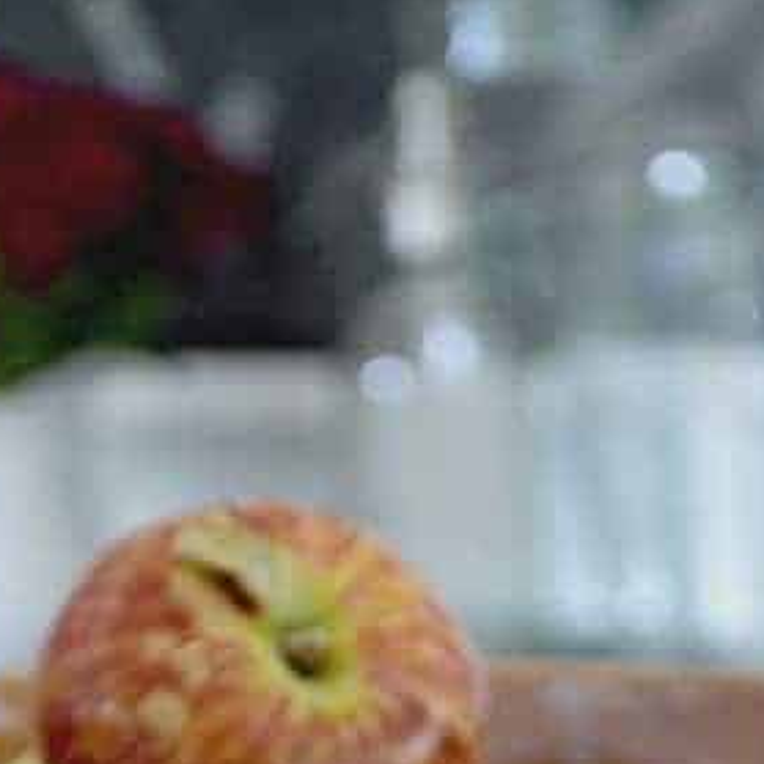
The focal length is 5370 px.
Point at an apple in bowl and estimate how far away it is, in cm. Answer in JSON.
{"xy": [251, 663], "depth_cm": 85.1}
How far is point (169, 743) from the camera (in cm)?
84.5
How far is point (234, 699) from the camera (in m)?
0.84
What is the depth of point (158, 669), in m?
0.85
